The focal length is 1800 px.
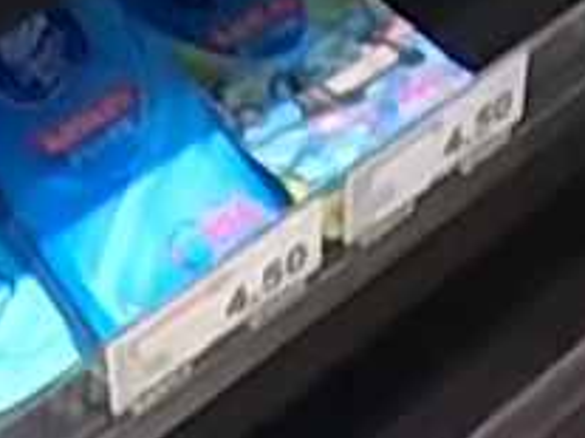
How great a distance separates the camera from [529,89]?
0.649 meters

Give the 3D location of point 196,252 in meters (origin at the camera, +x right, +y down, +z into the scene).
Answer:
(-0.031, 0.011, 0.575)

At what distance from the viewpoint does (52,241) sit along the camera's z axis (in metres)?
0.561

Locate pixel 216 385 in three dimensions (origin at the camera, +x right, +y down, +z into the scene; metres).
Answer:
(-0.025, 0.054, 0.582)

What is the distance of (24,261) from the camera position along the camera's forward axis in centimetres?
56.0

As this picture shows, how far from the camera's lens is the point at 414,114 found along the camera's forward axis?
0.610 m

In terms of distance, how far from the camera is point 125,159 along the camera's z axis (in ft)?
1.862

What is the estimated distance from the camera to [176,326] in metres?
0.551

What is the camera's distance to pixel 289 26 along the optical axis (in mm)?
646

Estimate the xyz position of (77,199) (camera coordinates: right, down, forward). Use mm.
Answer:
(-67, -6, 562)

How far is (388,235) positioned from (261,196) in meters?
0.053

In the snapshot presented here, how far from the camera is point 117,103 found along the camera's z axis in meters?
0.580

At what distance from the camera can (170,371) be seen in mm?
558
